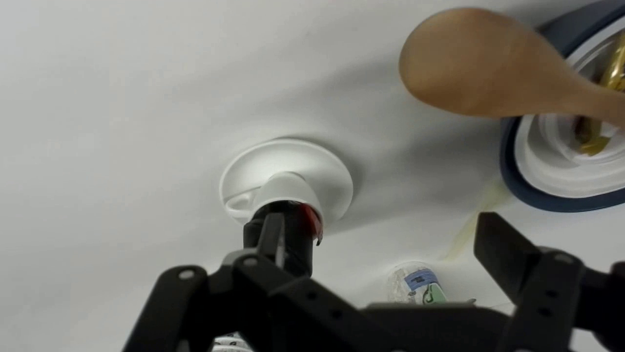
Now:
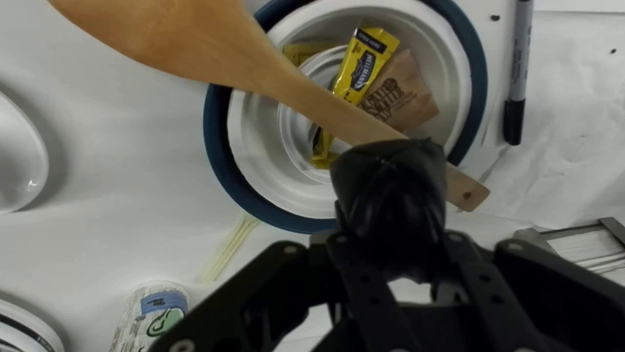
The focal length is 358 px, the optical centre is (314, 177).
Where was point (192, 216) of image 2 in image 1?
[441, 209]
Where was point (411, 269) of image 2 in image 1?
moved
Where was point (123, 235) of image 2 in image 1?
[387, 232]
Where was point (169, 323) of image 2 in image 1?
[436, 295]
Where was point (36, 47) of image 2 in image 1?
[343, 112]
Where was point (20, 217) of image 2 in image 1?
hidden
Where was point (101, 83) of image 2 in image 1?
[384, 125]
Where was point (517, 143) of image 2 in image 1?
out of view
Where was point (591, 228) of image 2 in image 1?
out of view
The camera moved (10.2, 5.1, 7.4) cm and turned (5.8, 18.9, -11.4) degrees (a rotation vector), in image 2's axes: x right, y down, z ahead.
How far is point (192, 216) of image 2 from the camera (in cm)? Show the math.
Match in image 1: (441, 209)
Lens distortion: small
With the camera's turn undone = (441, 209) rotated by (-5.8, -18.9, 11.4) degrees = (308, 255)
Shift in x = 308 - 192 = 116 px
Pixels from centre = 308 - 314 = -6 px
Depth = (focal length · move right - pixels from centre · move ahead) / shift = (358 · 10.2 - (-6) · 7.4) / 116 = (3651.6 - (-44.4)) / 116 = 3696 / 116 = 31.9 cm
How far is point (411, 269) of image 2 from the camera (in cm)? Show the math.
Match in image 1: it moved, so can't triangulate
Depth by eye ≈ 13.2 cm
